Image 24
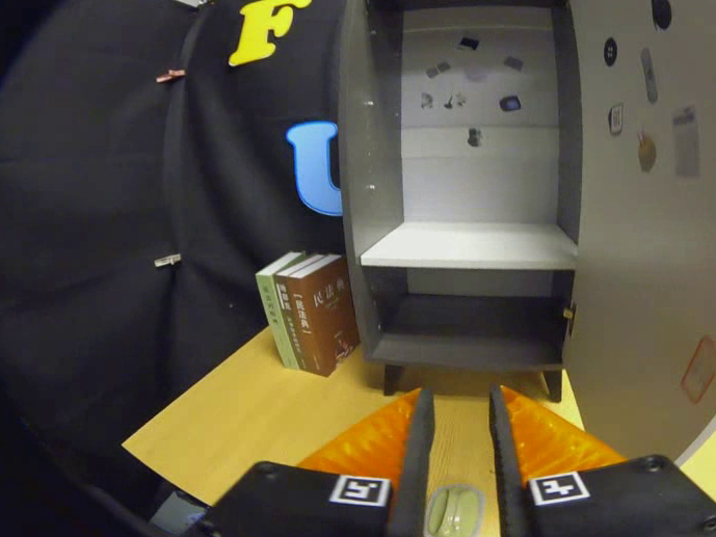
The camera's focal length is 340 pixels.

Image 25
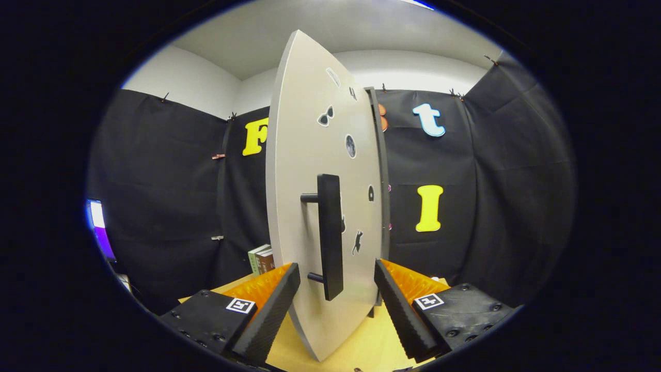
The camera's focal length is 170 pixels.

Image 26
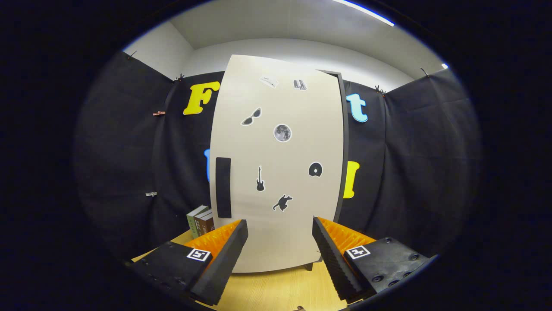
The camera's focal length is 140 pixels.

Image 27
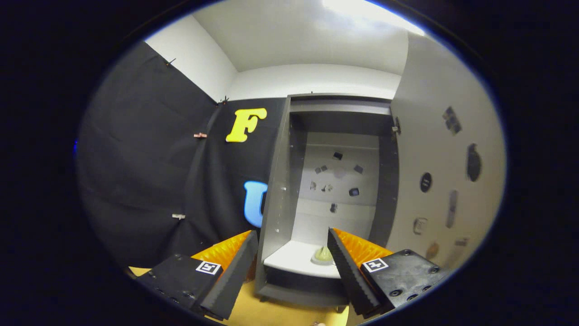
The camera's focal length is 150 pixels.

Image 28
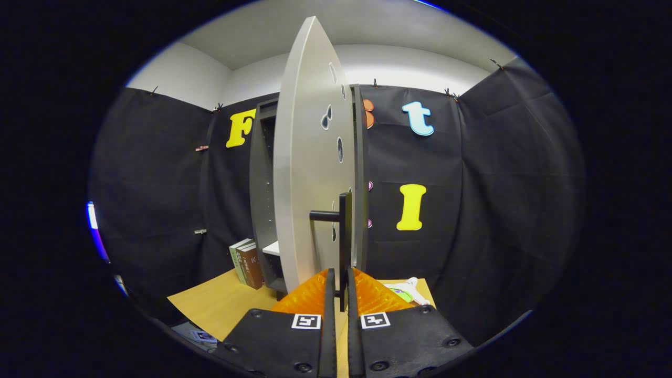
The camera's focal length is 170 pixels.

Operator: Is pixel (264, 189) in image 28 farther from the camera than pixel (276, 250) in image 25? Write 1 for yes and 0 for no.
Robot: 1
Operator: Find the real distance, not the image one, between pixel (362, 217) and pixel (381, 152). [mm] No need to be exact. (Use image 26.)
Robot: 594 mm
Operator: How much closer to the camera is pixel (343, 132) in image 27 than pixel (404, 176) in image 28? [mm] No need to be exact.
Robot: 248 mm
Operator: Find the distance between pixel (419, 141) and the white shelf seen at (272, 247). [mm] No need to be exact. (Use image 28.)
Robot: 953 mm
